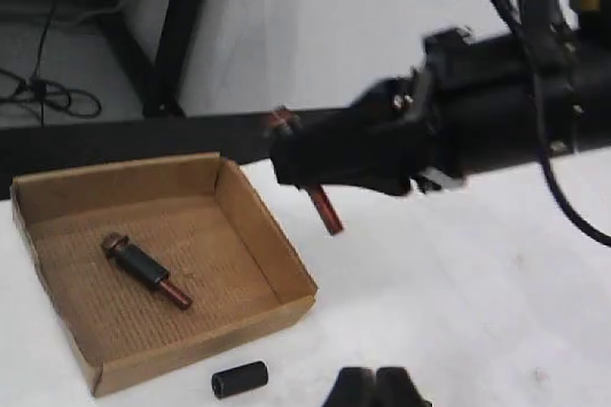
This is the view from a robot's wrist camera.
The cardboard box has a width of 16 cm.
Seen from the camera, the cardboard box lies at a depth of 46 cm.
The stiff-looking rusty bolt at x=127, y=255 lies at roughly 39 cm from the camera.
